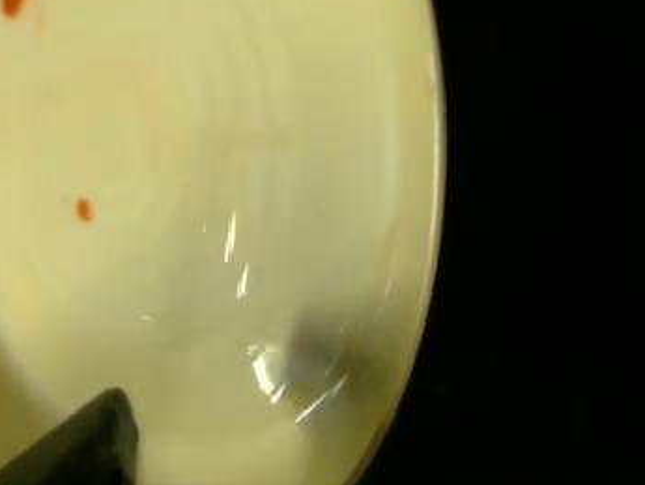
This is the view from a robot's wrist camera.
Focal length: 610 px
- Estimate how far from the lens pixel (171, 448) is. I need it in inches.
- Somewhere near 5.3 in.
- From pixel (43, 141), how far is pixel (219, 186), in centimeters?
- Best guess: 5.5 cm.
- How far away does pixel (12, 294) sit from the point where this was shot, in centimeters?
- Looks like 16.2 cm.
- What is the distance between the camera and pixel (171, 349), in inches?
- Its depth is about 5.3 in.
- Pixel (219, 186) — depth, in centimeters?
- The depth is 12.2 cm.
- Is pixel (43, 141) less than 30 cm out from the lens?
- Yes
